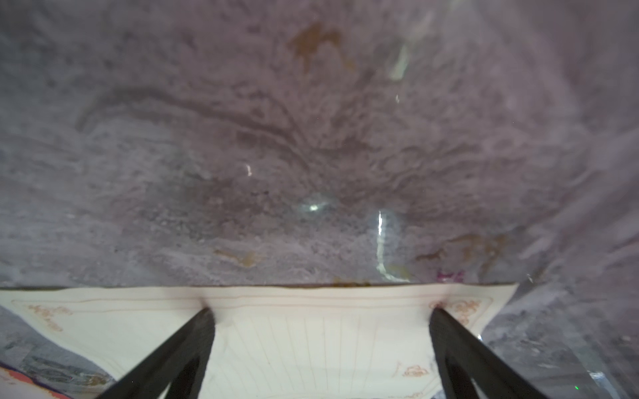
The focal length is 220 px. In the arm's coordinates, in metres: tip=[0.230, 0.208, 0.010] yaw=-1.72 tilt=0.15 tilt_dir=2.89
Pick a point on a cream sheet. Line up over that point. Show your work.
Cream sheet: at (303, 342)
Where the gripper would land: (321, 315)
Offset right in the image ≈ -0.009 m
Offset up in the image ≈ -0.027 m
Image right, in the arm's axes = (cos(yaw), sin(yaw)) = (cos(-1.72), sin(-1.72)) = (-0.149, -0.989)
Image up, in the arm's axes = (-sin(yaw), cos(yaw)) = (0.989, -0.149)
Move = offset right × image right + offset up × image up = -0.009 × (-0.149, -0.989) + (-0.027) × (0.989, -0.149) = (-0.025, 0.013) m
Goal = tip + move = (0.230, 0.208) + (-0.025, 0.013) = (0.205, 0.221) m
Length of the move = √((-0.025)² + 0.013²) = 0.028 m
Lined up already (within 0.02 m)? 0.028 ≥ 0.02, so no
